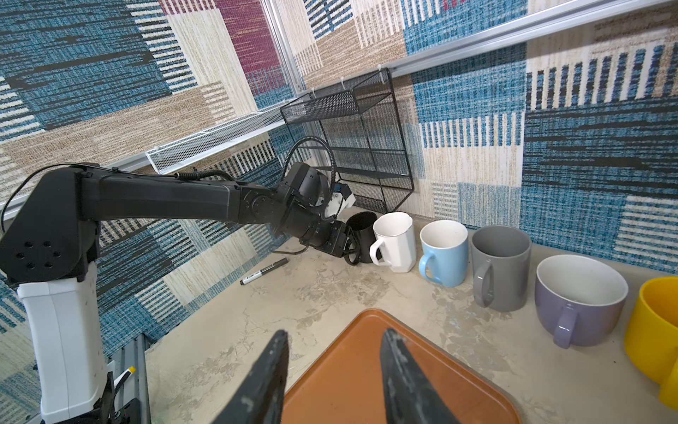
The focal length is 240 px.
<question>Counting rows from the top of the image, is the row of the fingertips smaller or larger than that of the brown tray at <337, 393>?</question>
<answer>The row number is smaller for the fingertips.</answer>
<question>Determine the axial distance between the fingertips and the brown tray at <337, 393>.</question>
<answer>Looks like 0.152 meters.</answer>
